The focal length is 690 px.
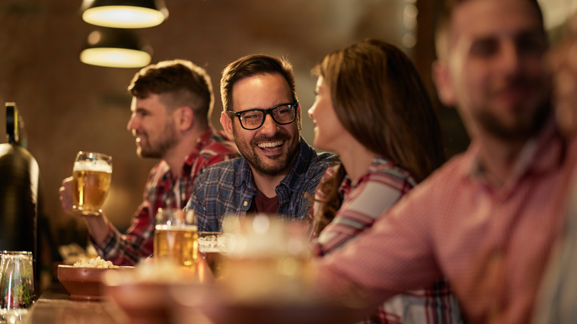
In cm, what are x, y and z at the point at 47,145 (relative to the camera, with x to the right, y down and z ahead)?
(-208, -14, 598)

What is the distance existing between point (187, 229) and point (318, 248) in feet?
0.97

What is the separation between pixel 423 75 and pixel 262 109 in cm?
236

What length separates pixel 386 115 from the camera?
1.68m

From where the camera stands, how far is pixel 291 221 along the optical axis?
2475 mm

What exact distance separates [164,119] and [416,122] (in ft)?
7.61

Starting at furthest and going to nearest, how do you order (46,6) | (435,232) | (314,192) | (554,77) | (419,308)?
(46,6), (314,192), (419,308), (435,232), (554,77)

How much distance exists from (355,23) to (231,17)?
1.15m

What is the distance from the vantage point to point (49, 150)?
19.6 ft

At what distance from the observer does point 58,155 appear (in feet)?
19.7

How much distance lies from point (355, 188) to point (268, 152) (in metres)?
1.00

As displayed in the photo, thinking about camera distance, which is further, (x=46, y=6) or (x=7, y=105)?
(x=46, y=6)

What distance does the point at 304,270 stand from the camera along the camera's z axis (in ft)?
3.22

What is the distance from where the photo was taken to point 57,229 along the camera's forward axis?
6042mm

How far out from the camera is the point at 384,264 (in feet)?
4.07

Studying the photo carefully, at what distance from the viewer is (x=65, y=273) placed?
1.97 m

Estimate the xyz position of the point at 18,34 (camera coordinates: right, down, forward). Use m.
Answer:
(-2.32, -1.09, 5.95)

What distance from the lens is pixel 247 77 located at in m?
2.74

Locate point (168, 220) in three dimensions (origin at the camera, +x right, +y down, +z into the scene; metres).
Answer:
(-0.25, 0.12, 1.44)

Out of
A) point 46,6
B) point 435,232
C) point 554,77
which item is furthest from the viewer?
point 46,6

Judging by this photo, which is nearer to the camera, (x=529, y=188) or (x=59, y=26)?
(x=529, y=188)

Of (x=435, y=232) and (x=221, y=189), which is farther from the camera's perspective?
(x=221, y=189)

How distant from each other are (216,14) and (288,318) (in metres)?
5.59
